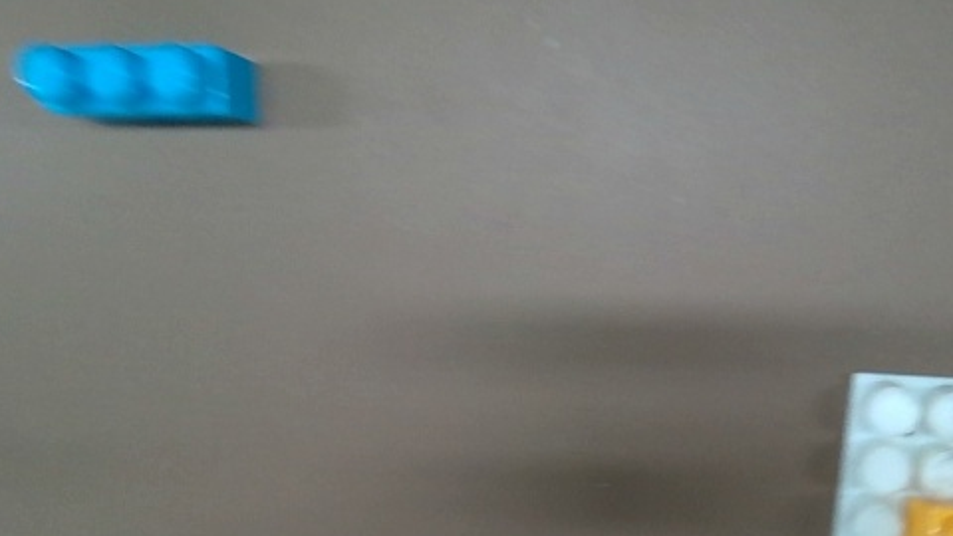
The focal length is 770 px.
Does the blue brick measure wider than 1 inch across? Yes
How far back from the lens is the blue brick (inches)? Reply in plain English. Estimated at 14.0 inches.
